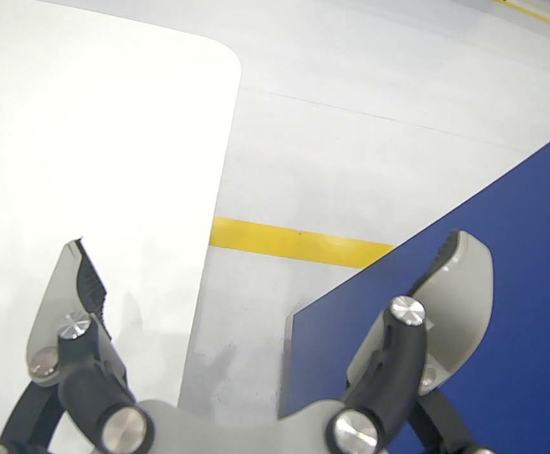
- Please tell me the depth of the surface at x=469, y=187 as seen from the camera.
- Approx. 48 in
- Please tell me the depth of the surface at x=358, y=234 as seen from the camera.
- Approx. 40 in
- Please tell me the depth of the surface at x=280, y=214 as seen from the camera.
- Approx. 38 in
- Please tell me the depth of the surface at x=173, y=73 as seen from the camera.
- Approx. 12 in
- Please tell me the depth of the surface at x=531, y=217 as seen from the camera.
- Approx. 9 in
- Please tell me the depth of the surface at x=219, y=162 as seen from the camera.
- Approx. 11 in
